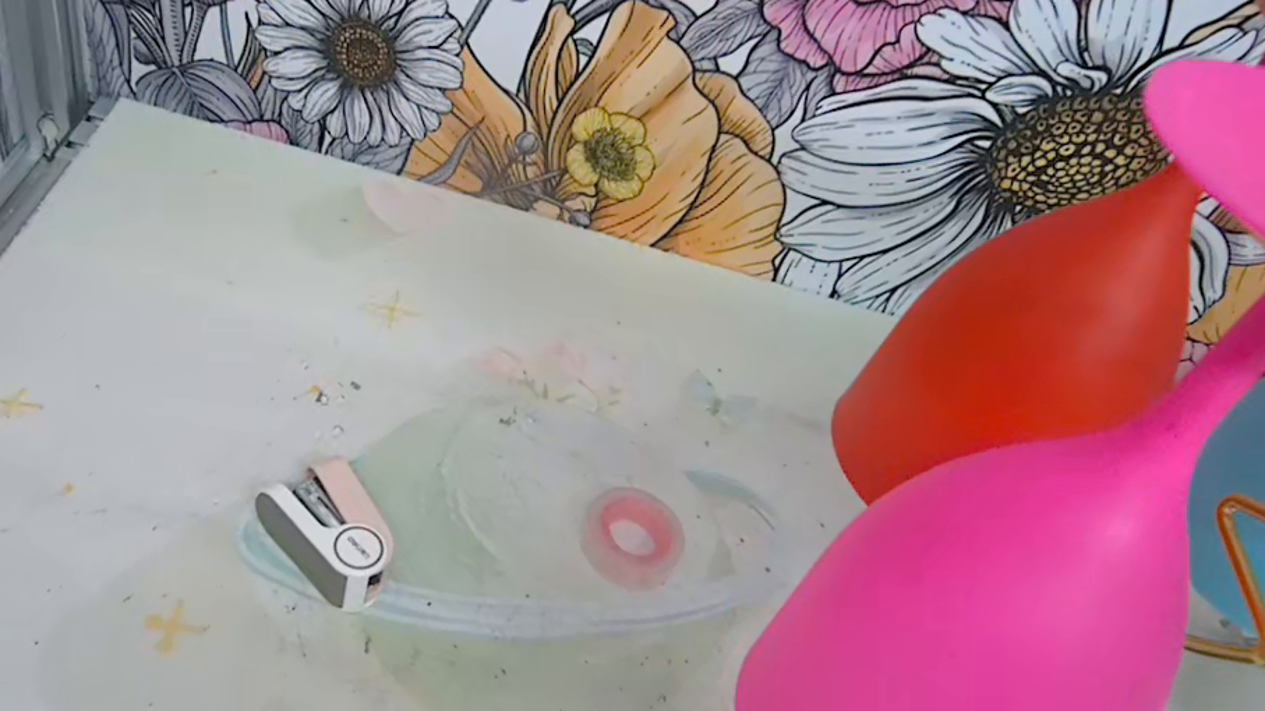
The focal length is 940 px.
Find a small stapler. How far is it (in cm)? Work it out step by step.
Position in the image: (318, 516)
Opposite edges: (296, 481), (374, 597)
Apparent size = √((374 − 296)² + (597 − 481)²) = 140 px
Real size ≈ 6.1 cm
Distance from the camera = focal length × real size / apparent size = 940 × 6.1 / 140 = 41.0 cm
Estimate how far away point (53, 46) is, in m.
0.581
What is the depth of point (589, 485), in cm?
48.7
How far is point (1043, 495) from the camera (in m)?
0.188
